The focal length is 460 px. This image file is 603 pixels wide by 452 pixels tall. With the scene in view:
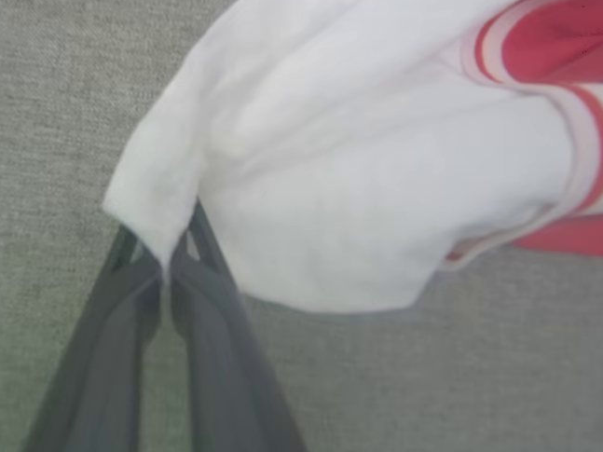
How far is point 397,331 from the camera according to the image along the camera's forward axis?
0.149m

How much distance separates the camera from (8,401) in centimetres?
10.8

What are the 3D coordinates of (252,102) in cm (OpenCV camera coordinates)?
(-1.3, -3.3, 12.0)

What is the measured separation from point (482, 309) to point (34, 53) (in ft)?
0.508

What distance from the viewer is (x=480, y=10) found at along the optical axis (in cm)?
14.3

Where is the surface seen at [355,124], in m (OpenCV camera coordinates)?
(0.014, -0.028, 0.128)

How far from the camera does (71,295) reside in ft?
0.374

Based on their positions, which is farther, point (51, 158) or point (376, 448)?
point (376, 448)

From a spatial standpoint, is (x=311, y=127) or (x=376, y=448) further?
(x=376, y=448)

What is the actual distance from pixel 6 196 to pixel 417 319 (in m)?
0.124

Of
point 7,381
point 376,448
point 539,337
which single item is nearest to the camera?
point 7,381

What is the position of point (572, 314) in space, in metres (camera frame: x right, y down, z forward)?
(0.084, 0.027, 0.171)

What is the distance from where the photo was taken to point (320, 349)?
14.0 cm

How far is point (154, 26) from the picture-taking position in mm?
125

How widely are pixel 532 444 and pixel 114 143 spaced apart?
0.156 metres

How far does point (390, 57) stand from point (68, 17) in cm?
9.4

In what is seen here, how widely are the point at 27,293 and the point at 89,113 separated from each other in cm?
5.2

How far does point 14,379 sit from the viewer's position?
0.355ft

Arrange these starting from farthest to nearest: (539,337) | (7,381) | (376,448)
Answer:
(539,337)
(376,448)
(7,381)

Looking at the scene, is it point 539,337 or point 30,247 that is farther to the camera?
point 539,337

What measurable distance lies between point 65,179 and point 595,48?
16.8 centimetres

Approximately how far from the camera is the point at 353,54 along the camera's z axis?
0.129 metres

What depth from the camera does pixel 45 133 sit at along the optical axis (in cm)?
11.2
